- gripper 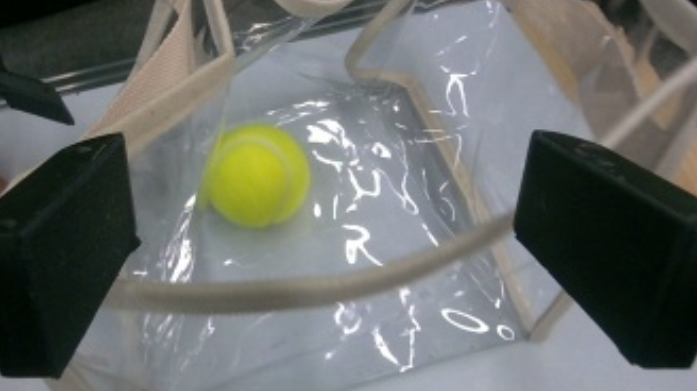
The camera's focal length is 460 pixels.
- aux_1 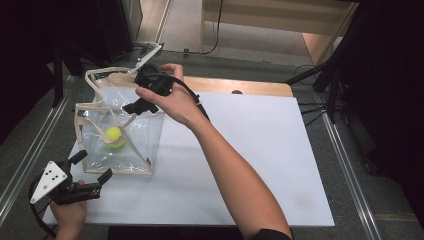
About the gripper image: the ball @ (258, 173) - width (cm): 7
